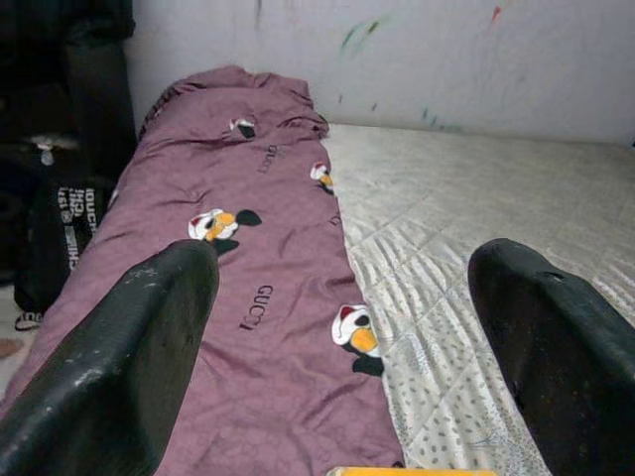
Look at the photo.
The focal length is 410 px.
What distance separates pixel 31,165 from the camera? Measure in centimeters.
95.7 centimeters
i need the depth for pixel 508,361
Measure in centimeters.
8.6 centimeters
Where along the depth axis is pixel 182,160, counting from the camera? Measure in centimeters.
90.0 centimeters
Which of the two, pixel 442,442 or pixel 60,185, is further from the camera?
Pixel 60,185
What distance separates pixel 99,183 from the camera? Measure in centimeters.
99.8 centimeters
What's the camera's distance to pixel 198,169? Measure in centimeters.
88.6 centimeters
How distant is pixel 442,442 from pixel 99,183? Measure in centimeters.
94.9 centimeters
